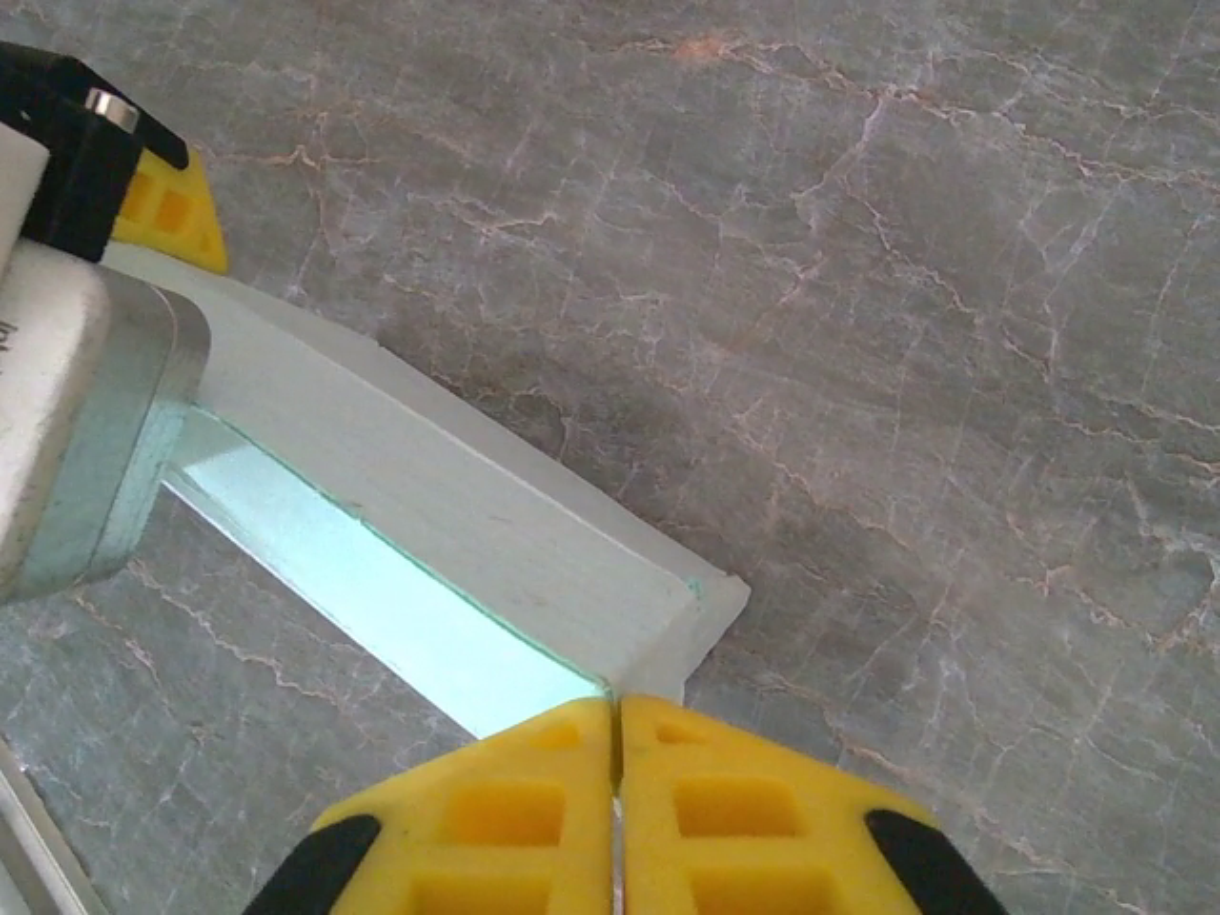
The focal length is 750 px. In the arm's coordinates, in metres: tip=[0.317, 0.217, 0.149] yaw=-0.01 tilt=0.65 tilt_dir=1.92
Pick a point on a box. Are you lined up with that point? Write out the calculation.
Box: pixel (439, 515)
Spot straight below the gripper: (734, 637)
Gap right in the image ≈ -0.030 m
Gap up in the image ≈ 0.028 m
Image right, in the arm's axes = (cos(yaw), sin(yaw)) = (cos(-0.01), sin(-0.01)) = (1.000, -0.010)
Image up, in the arm's axes = (-sin(yaw), cos(yaw)) = (0.010, 1.000)
Move = gap right * image right + gap up * image up = -0.030 * (1.000, -0.010) + 0.028 * (0.010, 1.000) = (-0.030, 0.028) m
Target = tip + move = (0.317, 0.217) + (-0.030, 0.028) = (0.287, 0.245) m
Distance to move = sqrt((-0.030)^2 + 0.028^2) = 0.041 m
Lined up (within 0.02 m)? 0.041 >= 0.02, so no
